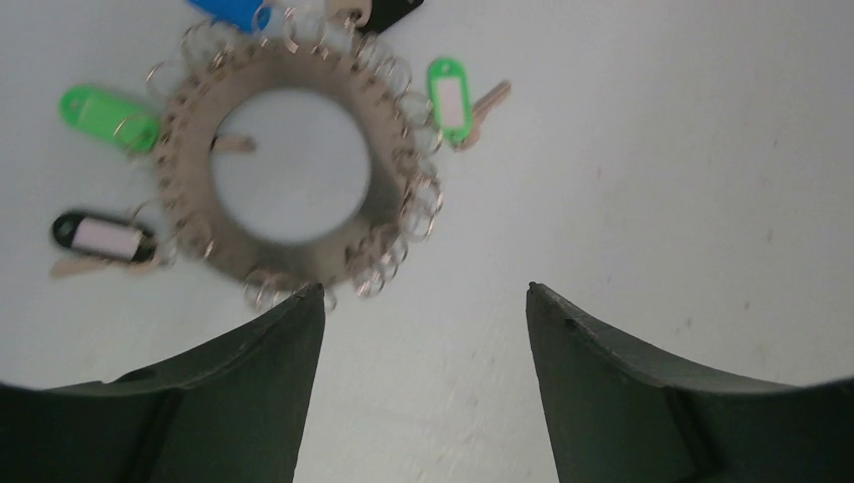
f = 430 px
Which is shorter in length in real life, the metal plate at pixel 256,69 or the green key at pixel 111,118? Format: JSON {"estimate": "green key"}
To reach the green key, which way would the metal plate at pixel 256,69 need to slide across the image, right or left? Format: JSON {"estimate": "left"}
